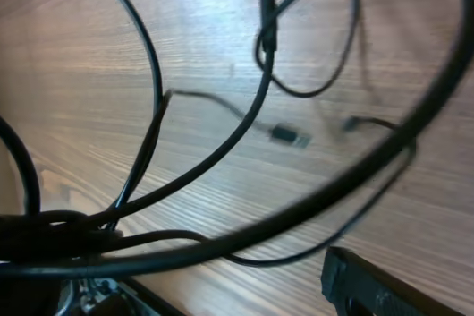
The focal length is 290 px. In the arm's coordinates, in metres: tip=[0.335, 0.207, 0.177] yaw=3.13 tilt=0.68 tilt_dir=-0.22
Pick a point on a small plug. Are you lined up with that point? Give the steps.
Small plug: pixel (291, 135)
Going straight down, the gripper lands at: (342, 144)
Offset right in the image ≈ -0.044 m
Offset up in the image ≈ 0.000 m
Image right, in the arm's axes = (cos(yaw), sin(yaw)) = (cos(3.13), sin(3.13)) = (-1.000, 0.012)
Image up, in the arm's axes = (-sin(yaw), cos(yaw)) = (-0.012, -1.000)
Move = offset right × image right + offset up × image up = -0.044 × (-1.000, 0.012) + 0.000 × (-0.012, -1.000) = (0.044, -0.001) m
New position = tip + move = (0.335, 0.207) + (0.044, -0.001) = (0.379, 0.206) m
Length of the move = √(0.044² + (-0.001)²) = 0.044 m
Lined up (within 0.02 m)? 0.044 ≥ 0.02, so no
